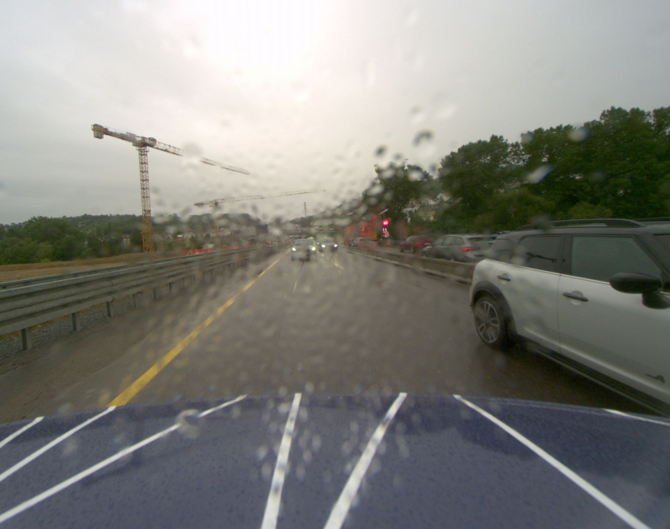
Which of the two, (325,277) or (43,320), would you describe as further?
(325,277)

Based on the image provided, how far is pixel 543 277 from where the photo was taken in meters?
5.06

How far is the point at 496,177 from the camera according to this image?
77.0m

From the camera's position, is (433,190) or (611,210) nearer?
(611,210)

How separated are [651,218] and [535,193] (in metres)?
20.3

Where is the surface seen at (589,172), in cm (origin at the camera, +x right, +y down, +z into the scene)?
(4954, -1857, 6680)

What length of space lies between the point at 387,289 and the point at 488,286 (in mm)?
5456

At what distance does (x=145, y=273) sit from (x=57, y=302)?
2852 mm

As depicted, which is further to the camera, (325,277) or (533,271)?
(325,277)

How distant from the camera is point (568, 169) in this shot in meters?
67.4

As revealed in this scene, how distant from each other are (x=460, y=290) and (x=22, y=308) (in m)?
6.61

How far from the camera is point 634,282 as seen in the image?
415 cm

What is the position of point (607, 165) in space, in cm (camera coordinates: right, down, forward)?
(5041, -1898, 6363)

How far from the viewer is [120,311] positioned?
767 centimetres

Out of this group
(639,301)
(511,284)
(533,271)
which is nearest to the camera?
(639,301)

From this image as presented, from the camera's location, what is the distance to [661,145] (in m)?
60.3

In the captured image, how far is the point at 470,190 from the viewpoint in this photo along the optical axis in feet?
271

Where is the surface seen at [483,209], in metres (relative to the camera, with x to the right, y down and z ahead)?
(35.85, -13.87, 80.87)

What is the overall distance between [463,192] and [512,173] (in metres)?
11.2

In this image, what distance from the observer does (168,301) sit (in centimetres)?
865

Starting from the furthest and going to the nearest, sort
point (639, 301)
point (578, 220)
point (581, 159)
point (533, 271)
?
point (581, 159), point (578, 220), point (533, 271), point (639, 301)

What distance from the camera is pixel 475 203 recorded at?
82107 mm

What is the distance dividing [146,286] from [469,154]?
81.2 metres
